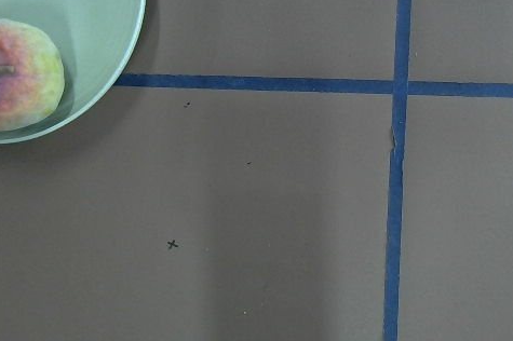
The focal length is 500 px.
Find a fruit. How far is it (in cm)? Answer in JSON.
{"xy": [21, 81], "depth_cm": 32.6}
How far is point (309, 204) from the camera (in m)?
0.370
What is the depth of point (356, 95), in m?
0.367
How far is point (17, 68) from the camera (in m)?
0.324
